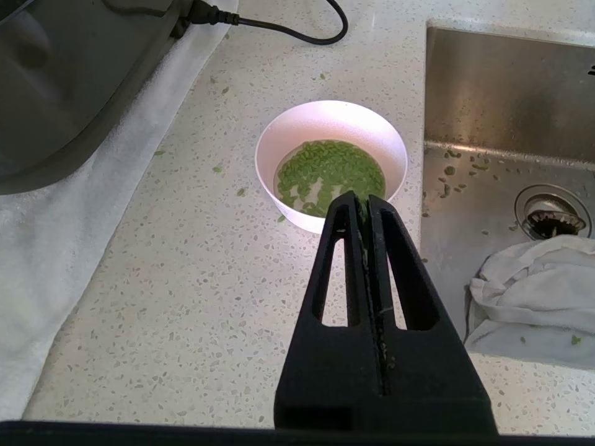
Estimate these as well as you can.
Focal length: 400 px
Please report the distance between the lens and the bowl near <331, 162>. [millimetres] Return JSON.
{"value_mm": 348}
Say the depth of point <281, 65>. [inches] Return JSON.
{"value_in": 17.1}
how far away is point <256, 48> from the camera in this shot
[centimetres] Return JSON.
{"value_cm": 44.9}
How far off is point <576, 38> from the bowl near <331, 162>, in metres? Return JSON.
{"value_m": 0.367}
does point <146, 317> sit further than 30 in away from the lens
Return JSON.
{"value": false}
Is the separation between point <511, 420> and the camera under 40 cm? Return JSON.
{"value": true}
